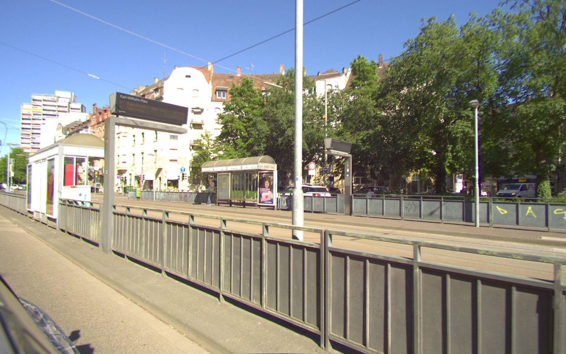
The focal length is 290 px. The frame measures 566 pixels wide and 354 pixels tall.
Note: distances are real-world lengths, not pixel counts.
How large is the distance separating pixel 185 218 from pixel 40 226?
5.21 meters

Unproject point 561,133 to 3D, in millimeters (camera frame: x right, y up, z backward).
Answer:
(13962, 2030, -14506)

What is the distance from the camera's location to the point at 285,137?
2430 cm

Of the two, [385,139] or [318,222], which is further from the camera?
[385,139]

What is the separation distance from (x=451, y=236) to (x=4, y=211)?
21858 millimetres

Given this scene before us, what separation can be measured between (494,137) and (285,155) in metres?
18.3

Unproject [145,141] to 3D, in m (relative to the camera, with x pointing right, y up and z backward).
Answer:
(-22.96, 5.77, -50.79)

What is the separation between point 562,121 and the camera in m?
13.7

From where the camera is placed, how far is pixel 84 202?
278 inches

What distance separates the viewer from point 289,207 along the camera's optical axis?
50.4ft

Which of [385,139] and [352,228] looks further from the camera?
[385,139]

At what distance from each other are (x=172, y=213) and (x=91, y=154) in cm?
738

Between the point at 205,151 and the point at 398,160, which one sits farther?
the point at 205,151

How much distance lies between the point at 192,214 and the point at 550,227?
47.7 ft

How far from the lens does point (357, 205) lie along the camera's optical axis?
1277cm

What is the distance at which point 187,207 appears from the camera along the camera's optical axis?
18805 mm

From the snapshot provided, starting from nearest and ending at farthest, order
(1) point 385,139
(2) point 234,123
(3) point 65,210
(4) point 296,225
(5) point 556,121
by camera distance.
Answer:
(3) point 65,210, (4) point 296,225, (5) point 556,121, (1) point 385,139, (2) point 234,123

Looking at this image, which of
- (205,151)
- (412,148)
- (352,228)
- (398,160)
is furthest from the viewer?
(205,151)

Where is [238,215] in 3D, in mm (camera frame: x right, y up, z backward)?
(-2050, -1978, -15036)

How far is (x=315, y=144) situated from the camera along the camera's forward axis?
26.5 meters

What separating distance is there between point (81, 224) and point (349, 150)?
10.0m

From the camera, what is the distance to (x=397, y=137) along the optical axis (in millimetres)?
19207

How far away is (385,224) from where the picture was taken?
10204 millimetres
